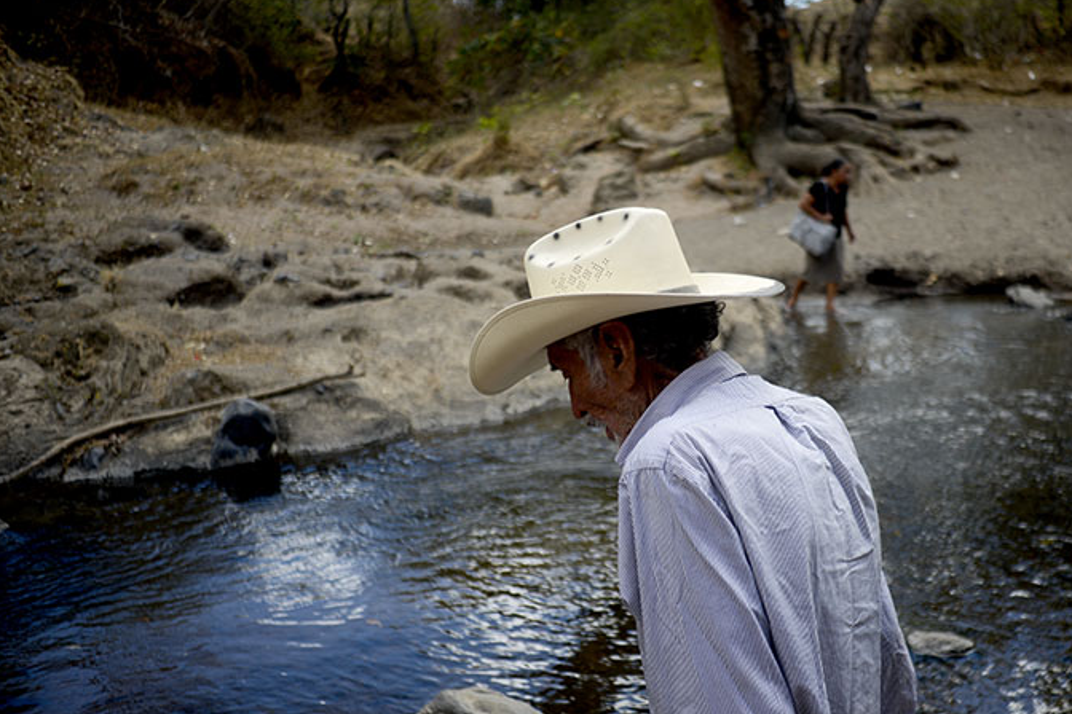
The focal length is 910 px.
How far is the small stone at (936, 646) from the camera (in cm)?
391.6
